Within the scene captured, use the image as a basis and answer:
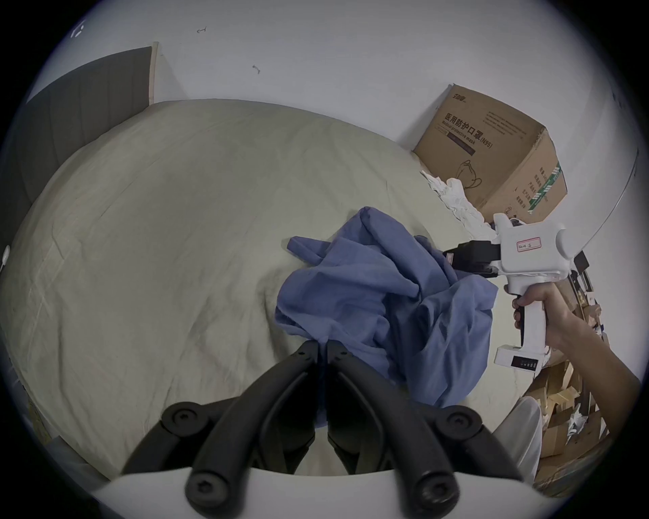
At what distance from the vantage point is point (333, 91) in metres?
0.679

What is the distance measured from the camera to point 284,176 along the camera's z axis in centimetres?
32.4

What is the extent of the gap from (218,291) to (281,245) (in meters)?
0.095

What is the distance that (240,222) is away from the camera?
0.235 m

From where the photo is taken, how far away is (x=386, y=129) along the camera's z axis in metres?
0.842

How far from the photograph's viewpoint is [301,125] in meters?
0.545

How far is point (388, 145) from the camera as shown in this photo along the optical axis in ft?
2.457

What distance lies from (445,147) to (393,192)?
23.45 inches

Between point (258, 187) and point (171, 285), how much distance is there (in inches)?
7.84

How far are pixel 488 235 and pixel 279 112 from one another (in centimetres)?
89.1

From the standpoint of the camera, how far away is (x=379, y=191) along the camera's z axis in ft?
1.333

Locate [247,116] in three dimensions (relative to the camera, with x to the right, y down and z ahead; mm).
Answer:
(-258, -483, 492)

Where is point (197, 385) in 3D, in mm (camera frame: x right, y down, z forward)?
(-110, 109, 119)

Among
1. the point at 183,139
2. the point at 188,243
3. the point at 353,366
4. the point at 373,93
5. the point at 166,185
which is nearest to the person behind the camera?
the point at 353,366

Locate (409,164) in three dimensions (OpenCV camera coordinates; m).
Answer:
(0.353, -0.399, 0.683)

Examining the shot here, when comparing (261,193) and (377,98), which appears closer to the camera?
(261,193)

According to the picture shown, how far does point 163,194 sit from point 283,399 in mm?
322

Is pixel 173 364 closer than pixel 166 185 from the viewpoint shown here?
Yes

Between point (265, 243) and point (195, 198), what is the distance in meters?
0.136

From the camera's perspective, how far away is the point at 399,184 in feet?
1.580

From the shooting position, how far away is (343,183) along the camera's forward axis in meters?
0.372

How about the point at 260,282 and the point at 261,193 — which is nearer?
the point at 260,282

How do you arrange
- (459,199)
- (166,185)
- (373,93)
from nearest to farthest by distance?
(166,185) → (459,199) → (373,93)
